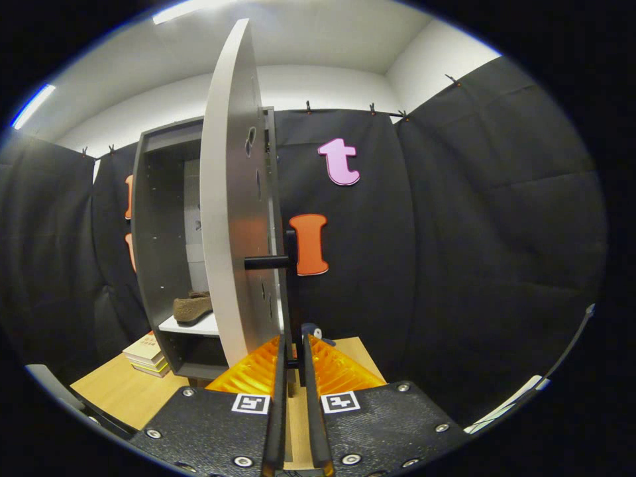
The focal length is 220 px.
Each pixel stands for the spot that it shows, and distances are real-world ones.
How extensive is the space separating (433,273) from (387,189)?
0.536 m

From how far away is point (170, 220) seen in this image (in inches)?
20.13

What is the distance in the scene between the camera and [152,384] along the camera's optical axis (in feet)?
1.273

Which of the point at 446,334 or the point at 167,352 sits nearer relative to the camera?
the point at 167,352

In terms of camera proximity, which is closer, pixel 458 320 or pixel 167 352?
pixel 167 352

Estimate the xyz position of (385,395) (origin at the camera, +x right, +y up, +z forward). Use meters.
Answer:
(0.027, -0.065, 0.056)

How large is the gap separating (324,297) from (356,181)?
0.660 m

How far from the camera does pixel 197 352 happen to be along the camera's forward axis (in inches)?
20.60

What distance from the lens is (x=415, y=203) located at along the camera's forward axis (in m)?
1.043

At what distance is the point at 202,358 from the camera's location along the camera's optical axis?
19.58 inches

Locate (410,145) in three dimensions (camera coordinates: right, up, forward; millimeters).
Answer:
(517, 581, 1009)

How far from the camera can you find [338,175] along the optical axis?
1.011 meters

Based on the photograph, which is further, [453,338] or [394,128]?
[394,128]

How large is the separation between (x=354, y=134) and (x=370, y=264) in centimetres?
76.5

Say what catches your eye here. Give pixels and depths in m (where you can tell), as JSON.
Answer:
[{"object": "black bar handle", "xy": [292, 278]}, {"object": "thin cable", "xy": [559, 362]}, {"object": "white shelf", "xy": [201, 327], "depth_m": 0.415}, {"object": "grey shoe cabinet", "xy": [156, 252], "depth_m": 0.434}, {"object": "wooden table", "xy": [122, 391]}]

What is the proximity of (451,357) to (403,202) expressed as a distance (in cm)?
98.9

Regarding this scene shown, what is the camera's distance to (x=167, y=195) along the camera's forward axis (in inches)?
19.57

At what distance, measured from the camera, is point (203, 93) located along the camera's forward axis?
1.181m
